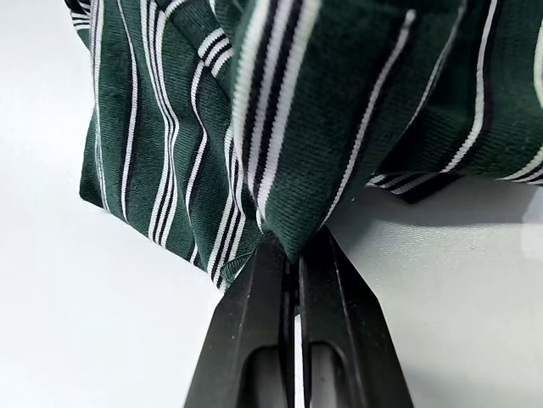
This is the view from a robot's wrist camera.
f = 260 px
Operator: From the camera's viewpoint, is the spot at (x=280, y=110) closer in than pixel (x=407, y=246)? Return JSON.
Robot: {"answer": true}
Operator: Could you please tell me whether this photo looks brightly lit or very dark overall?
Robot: Brightly lit
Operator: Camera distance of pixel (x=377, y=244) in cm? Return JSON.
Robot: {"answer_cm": 11.4}
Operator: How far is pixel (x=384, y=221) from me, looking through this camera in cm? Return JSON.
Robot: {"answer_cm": 11.4}
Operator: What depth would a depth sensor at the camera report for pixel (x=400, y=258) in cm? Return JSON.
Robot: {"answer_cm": 11.2}
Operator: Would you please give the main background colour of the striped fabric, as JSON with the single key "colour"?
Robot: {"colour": "dark green"}
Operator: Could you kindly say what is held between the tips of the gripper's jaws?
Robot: Striped fabric
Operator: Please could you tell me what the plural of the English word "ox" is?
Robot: Oxen
